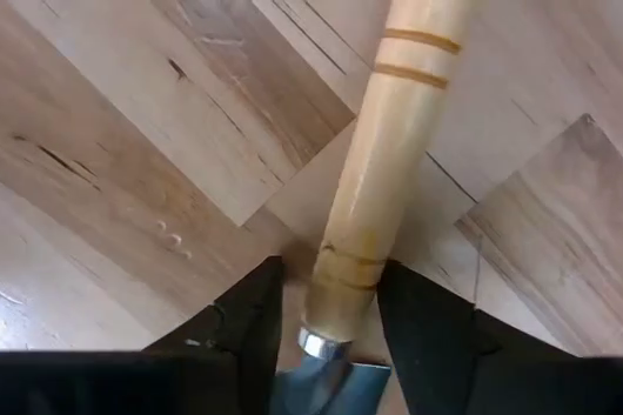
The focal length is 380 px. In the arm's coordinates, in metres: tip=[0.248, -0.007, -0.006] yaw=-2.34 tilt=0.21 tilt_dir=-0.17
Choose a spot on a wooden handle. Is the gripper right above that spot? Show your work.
Wooden handle: pixel (420, 47)
Where the gripper would land: (338, 281)
Gap right in the image ≈ 0.016 m
Gap up in the image ≈ 0.058 m
Image right, in the arm's axes = (cos(yaw), sin(yaw)) = (cos(-2.34), sin(-2.34)) = (-0.696, -0.718)
Image up, in the arm's axes = (-sin(yaw), cos(yaw)) = (0.718, -0.696)
Move = gap right * image right + gap up * image up = 0.016 * (-0.696, -0.718) + 0.058 * (0.718, -0.696) = (0.031, -0.052) m
Target = tip + move = (0.248, -0.007) + (0.031, -0.052) = (0.279, -0.059) m
Length of the move = sqrt(0.031^2 + (-0.052)^2) = 0.061 m
Lined up (within 0.02 m)? 0.061 >= 0.02, so no
